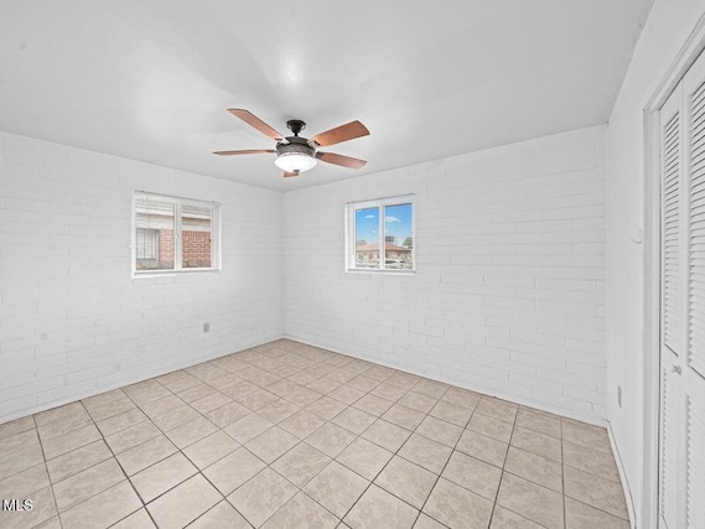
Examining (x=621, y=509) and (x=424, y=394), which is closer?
(x=621, y=509)

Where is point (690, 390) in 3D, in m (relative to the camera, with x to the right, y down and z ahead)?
(1.23, 0.46, 1.15)

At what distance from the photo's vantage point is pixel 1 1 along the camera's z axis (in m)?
1.21

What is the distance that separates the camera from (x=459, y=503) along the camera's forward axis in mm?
1771

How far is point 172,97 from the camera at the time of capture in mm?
1981

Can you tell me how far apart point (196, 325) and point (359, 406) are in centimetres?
239

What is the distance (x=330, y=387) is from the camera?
128 inches

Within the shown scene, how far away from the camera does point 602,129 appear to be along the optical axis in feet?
8.41

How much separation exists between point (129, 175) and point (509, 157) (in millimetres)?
4003

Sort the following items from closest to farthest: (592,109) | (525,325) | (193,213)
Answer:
(592,109) → (525,325) → (193,213)

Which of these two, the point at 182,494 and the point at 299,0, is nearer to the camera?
the point at 299,0

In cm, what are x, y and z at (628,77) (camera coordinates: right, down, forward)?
(160, -109, 182)

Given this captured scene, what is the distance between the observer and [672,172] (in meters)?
1.33

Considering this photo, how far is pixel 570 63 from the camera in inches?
69.6

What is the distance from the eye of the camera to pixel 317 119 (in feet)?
7.61

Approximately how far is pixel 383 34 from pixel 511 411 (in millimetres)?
3071

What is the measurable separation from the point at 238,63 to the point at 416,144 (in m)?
1.81

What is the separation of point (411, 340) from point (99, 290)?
3.45 metres

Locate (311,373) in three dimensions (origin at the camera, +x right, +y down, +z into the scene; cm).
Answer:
(-51, 132, 359)

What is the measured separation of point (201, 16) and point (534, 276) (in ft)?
10.1

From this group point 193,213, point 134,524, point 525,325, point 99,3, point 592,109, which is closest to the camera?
point 99,3

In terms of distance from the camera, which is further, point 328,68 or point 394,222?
point 394,222

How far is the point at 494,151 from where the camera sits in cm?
304
